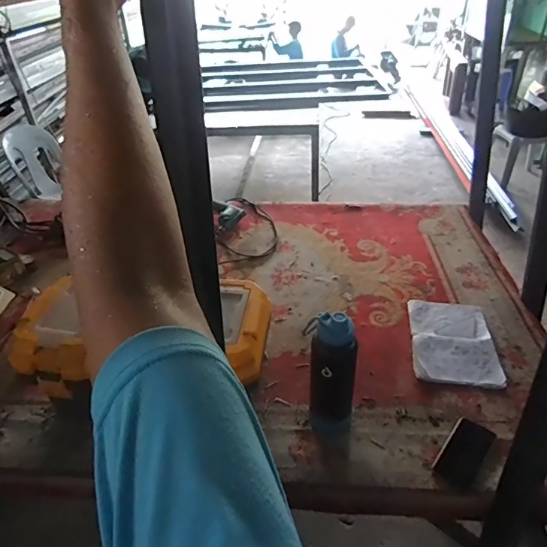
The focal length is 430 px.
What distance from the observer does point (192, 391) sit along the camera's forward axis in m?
0.21

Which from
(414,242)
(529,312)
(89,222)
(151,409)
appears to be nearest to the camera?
(151,409)

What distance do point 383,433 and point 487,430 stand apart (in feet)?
0.70

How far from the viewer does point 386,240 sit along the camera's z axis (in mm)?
1559

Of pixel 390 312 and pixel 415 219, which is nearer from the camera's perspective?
pixel 390 312

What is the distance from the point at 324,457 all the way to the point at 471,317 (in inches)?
23.77

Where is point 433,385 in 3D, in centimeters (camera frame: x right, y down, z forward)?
(38.2, 26.9, 102.1)

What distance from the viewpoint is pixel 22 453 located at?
37.22 inches

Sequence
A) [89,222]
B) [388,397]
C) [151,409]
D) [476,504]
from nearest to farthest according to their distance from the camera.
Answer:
[151,409] < [89,222] < [476,504] < [388,397]

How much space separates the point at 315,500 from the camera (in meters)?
0.83

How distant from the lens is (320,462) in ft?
2.86

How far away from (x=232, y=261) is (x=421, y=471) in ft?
2.83

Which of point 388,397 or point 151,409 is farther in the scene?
point 388,397

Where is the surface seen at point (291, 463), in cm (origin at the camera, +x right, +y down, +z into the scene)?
(3.8, 38.7, 87.0)

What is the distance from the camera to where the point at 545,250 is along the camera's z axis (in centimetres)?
116.1

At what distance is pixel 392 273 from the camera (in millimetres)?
1372

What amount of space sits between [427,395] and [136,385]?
3.050 ft

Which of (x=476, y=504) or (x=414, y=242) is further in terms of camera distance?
(x=414, y=242)

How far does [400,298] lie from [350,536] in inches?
33.13

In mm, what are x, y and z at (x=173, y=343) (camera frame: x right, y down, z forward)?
(-53, 37, 225)

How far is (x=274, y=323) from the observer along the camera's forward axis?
3.945ft

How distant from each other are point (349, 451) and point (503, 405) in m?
0.38

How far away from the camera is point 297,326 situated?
3.921ft
